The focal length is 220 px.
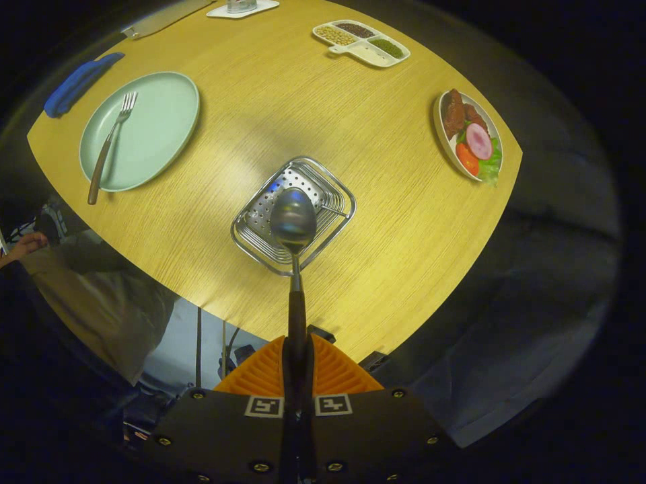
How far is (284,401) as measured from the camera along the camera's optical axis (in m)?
0.062

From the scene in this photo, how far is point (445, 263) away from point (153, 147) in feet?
1.743

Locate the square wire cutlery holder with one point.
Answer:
(328,195)

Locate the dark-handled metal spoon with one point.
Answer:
(293, 221)

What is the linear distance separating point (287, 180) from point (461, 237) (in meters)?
0.345

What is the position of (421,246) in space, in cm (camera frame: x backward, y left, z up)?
(-35.6, -17.1, -0.7)

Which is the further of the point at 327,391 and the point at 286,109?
the point at 286,109

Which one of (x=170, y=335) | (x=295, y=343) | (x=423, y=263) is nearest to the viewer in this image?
(x=295, y=343)

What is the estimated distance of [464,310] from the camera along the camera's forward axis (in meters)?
0.483

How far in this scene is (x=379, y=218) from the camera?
1.048ft

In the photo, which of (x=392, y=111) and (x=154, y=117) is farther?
(x=392, y=111)

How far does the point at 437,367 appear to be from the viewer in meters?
0.478

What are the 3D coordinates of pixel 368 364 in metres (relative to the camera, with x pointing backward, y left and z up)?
(-0.393, -0.103, -0.292)

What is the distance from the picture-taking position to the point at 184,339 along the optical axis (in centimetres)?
93.4

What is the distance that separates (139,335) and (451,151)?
0.662 m

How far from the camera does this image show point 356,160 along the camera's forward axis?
284 millimetres

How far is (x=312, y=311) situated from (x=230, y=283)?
0.139 meters

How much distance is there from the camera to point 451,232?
0.364m

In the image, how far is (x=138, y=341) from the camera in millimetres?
262
